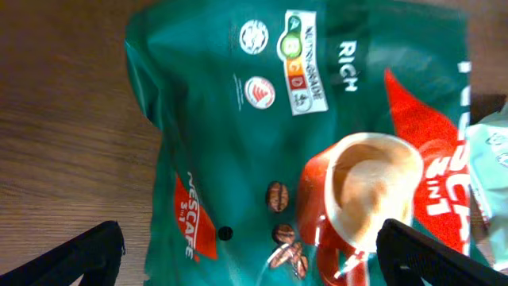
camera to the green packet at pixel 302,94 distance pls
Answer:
~11.6cm.
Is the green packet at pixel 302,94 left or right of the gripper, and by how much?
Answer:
2.2cm to the right.
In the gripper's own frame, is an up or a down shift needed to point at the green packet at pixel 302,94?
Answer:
Up.
